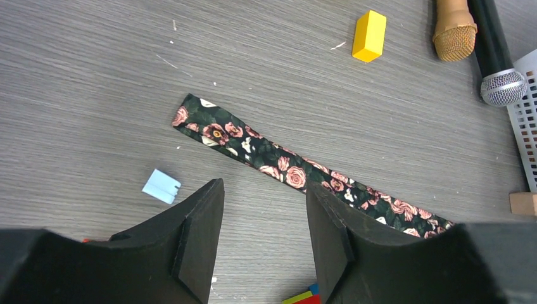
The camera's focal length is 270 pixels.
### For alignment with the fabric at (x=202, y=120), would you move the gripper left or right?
Left.

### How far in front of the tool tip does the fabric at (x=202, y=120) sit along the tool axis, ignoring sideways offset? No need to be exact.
0.10 m.

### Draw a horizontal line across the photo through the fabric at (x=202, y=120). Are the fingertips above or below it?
Below.

